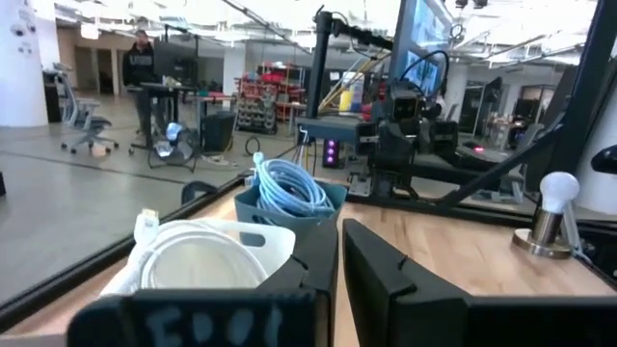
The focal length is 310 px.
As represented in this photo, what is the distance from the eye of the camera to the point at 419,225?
524mm

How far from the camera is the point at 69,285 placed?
0.332 meters

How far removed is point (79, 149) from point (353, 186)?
397.9 centimetres

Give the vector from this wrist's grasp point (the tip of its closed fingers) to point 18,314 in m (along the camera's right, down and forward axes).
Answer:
(-0.285, 0.112, 0.182)

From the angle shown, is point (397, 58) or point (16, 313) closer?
point (16, 313)

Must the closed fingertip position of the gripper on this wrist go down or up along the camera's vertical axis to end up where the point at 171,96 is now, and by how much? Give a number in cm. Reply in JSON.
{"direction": "up", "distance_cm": 90.4}

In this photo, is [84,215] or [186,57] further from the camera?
[186,57]

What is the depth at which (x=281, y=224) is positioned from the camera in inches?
15.48

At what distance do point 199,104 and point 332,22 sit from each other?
3.143 meters

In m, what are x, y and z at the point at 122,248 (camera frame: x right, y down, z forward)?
(-0.242, 0.093, 0.398)

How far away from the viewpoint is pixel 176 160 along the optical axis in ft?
11.361

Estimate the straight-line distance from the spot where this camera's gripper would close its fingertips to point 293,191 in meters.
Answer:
0.366

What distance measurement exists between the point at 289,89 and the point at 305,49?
546mm

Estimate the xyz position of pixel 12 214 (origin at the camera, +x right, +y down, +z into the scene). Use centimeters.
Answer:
(-205.2, 26.4, 212.0)

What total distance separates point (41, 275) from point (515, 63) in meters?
4.550

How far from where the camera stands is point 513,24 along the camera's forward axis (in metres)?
3.368

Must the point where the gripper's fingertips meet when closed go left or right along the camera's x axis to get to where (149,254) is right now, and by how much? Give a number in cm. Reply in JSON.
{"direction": "left", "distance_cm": 14.5}

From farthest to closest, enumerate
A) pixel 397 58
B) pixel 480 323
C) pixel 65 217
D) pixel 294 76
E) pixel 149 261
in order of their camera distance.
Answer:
pixel 294 76 > pixel 65 217 > pixel 397 58 > pixel 149 261 > pixel 480 323

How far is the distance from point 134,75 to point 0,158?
1.561 m

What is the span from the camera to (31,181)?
8.543 feet

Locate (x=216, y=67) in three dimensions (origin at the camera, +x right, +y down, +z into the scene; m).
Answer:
(-1.298, -1.475, 4.250)

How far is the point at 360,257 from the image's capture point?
80 millimetres

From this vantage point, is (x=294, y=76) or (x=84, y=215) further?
(x=294, y=76)

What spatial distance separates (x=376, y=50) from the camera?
837 millimetres

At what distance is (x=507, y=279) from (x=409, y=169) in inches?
10.22

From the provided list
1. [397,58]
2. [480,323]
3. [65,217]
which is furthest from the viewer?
[65,217]

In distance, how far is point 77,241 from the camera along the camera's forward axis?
75.00 inches
